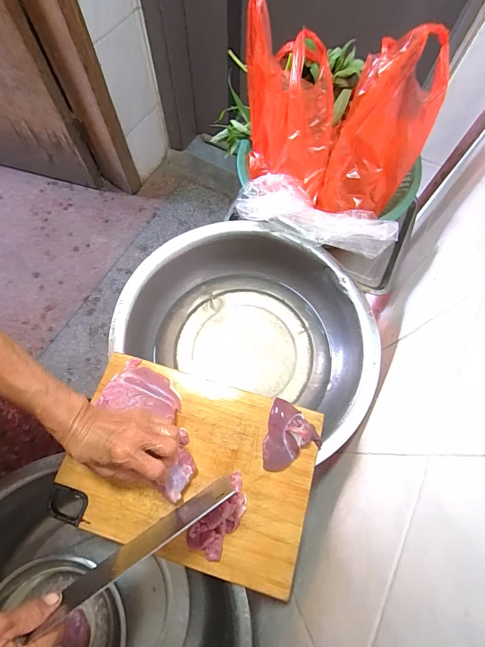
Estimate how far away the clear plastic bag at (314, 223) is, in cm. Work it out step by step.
Edge pixels: (241, 189), (394, 242)
Real size ≈ 28.7 cm
Size in the image = √((394 - 241)² + (242 - 189)²) = 162 px
Focal length ≈ 330 px
Distance = focal length × real size / size in the image = 330 × 28.7 / 162 = 58.5 cm
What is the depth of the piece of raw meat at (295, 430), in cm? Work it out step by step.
Edge pixels: (277, 397), (277, 472)
Real size ≈ 10.1 cm
Size in the image = 472 - 397 = 75 px
Distance = focal length × real size / size in the image = 330 × 10.1 / 75 = 44.4 cm
